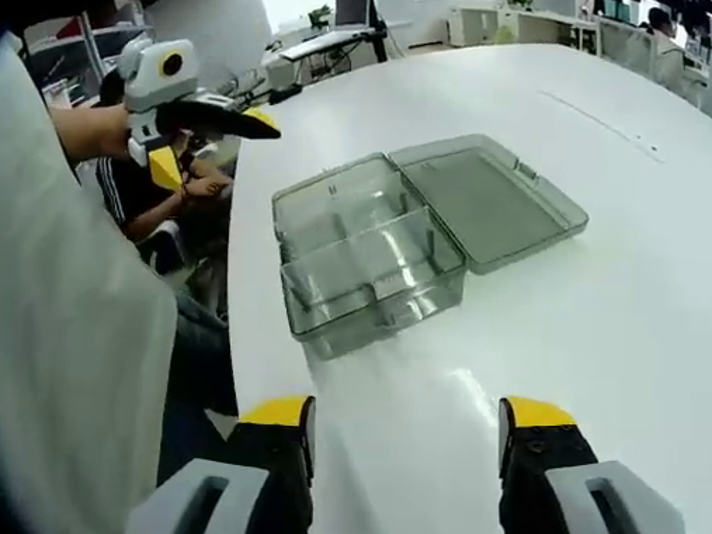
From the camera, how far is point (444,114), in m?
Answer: That's 0.402 metres.
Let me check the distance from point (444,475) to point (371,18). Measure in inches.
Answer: Roughly 40.8 inches in a straight line.
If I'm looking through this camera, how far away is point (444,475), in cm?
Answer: The camera is 13.6 centimetres from point (444,475).
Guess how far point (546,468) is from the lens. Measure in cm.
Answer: I'd estimate 5.2 centimetres.
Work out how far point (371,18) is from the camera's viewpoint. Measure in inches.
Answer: Depth: 26.7 inches.
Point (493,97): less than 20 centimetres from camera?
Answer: No
